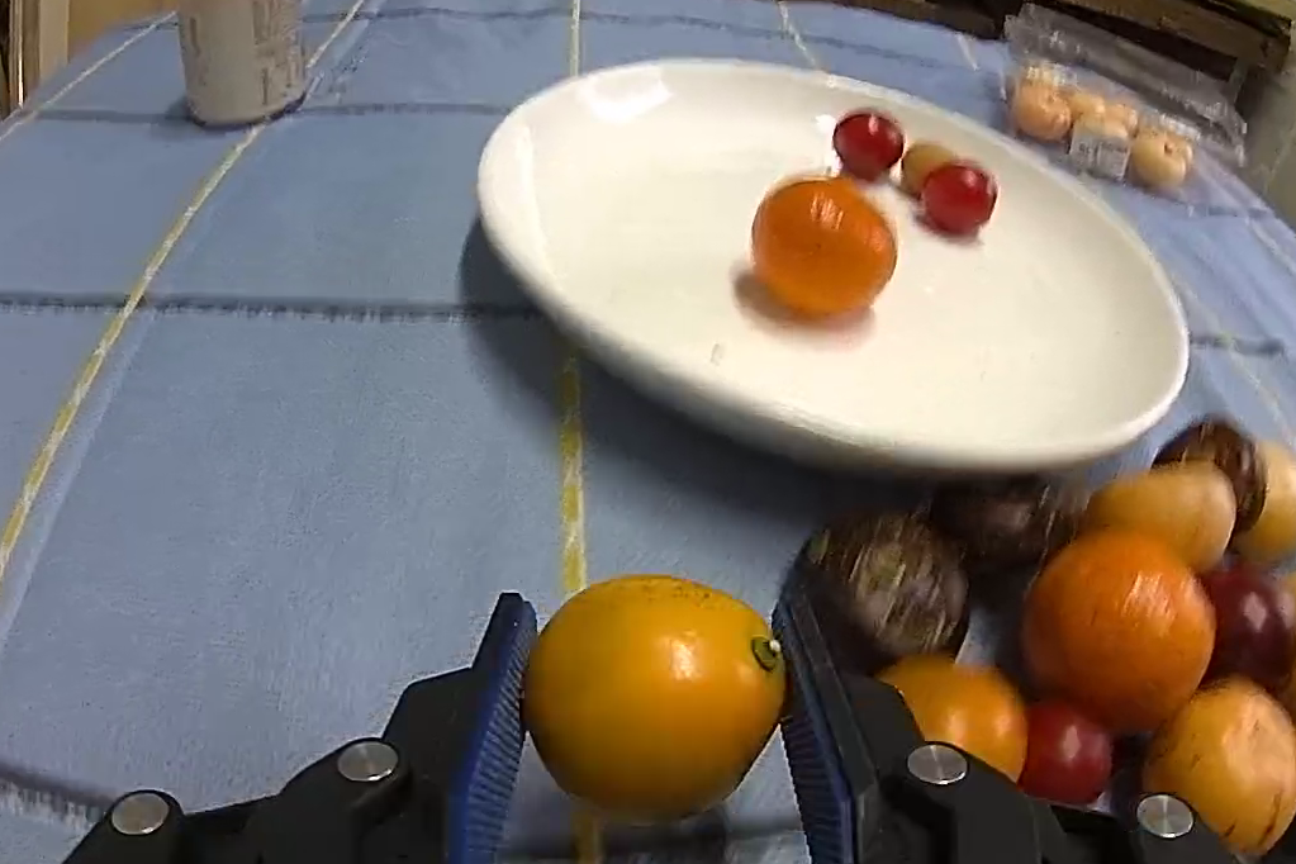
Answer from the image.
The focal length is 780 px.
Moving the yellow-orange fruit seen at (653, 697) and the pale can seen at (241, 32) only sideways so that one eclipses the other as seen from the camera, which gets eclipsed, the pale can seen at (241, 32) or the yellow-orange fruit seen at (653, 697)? The pale can
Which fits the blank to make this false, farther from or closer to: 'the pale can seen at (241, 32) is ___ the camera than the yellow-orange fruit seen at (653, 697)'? Closer to
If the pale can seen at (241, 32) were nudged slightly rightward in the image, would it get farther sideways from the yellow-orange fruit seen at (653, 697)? No
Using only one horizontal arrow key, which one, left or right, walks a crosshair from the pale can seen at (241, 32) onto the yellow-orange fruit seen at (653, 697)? Right
